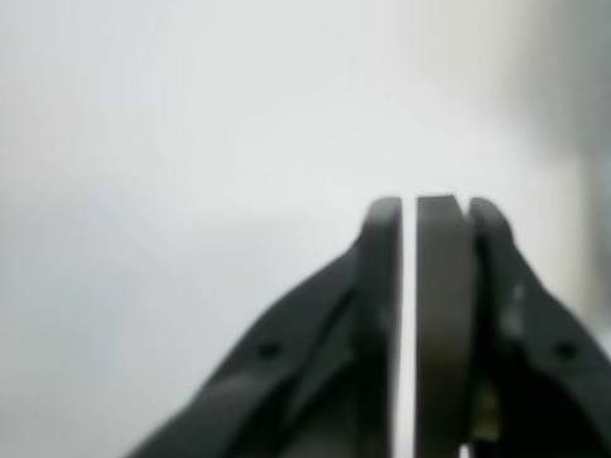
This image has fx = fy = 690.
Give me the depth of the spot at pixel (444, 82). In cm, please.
18.8
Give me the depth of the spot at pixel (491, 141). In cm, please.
18.2
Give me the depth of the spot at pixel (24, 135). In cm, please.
30.8
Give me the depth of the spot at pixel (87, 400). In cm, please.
30.9
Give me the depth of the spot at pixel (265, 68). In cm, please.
22.6
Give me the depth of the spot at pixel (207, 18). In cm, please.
23.9
